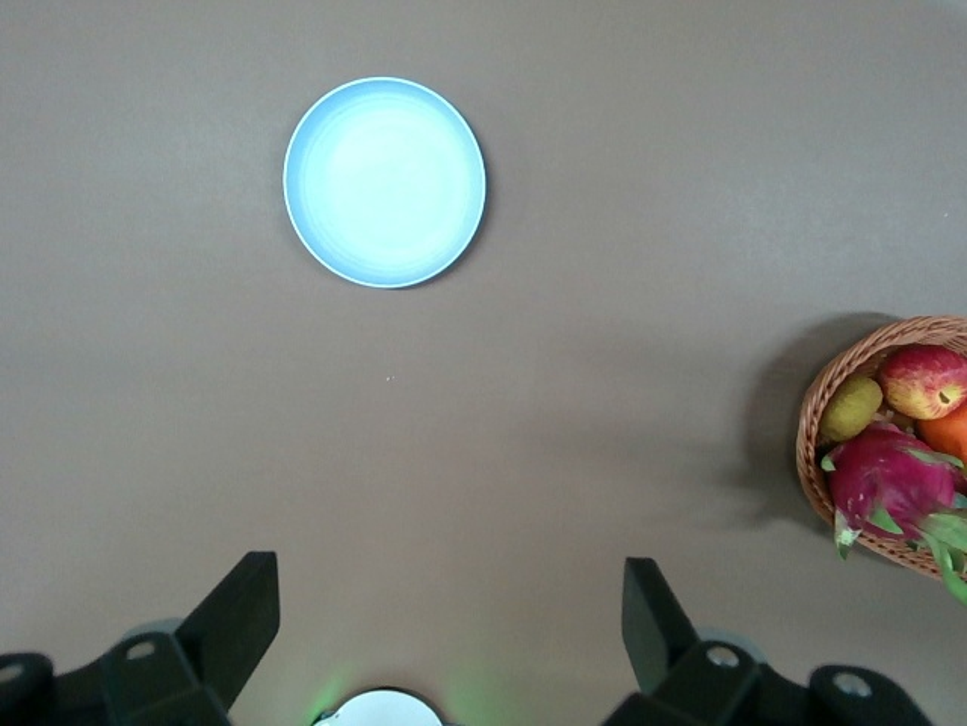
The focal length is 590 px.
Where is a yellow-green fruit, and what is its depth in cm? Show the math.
Position in the image: (854, 404)
Edges: (832, 440), (869, 379)
Apparent size = √((869 − 832)² + (440 − 379)²) = 71 px
True size ≈ 6.9 cm
Depth = focal length × true size / apparent size = 590 × 6.9 / 71 = 57.3 cm
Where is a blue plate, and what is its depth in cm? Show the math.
Position in the image: (384, 182)
Edges: (384, 77), (384, 286)
Apparent size = 286 − 77 = 209 px
True size ≈ 19.7 cm
Depth = focal length × true size / apparent size = 590 × 19.7 / 209 = 55.6 cm
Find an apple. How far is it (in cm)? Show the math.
Position in the image: (925, 377)
Edges: (922, 345), (922, 419)
Apparent size = 419 − 345 = 74 px
True size ≈ 7.2 cm
Depth = focal length × true size / apparent size = 590 × 7.2 / 74 = 57.4 cm
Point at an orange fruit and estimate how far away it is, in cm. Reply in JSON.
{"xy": [945, 434], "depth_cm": 57.0}
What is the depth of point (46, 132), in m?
0.58
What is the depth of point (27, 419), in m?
0.64
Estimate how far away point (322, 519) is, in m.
0.66
